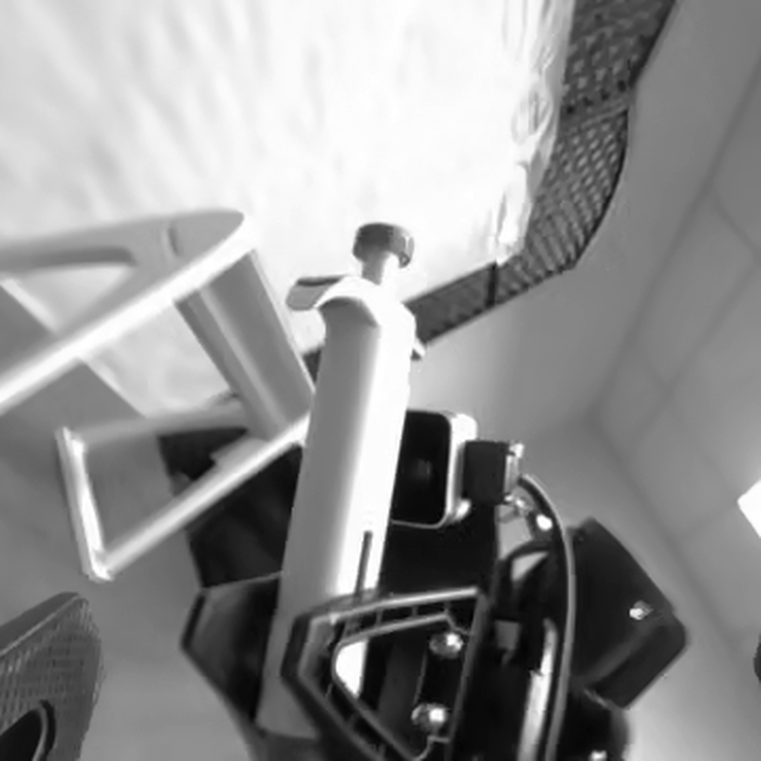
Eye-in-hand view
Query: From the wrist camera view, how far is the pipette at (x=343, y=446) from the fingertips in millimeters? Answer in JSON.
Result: {"answer_mm": 96}
